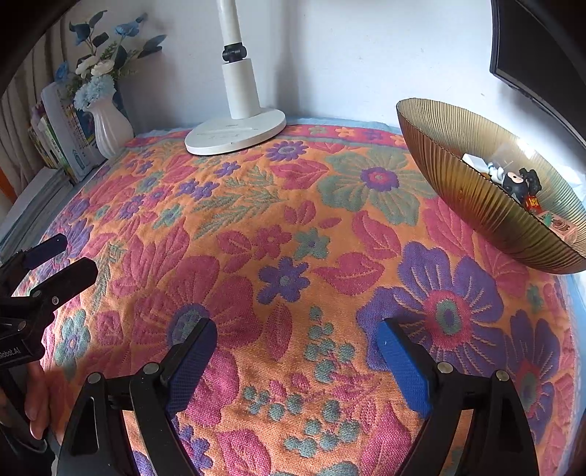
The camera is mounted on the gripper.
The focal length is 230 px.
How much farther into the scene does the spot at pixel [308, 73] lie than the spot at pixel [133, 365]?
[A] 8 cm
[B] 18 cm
B
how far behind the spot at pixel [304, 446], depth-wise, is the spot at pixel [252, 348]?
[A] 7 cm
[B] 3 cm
B
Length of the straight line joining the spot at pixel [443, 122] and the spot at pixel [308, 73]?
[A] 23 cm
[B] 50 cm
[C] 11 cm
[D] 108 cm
A
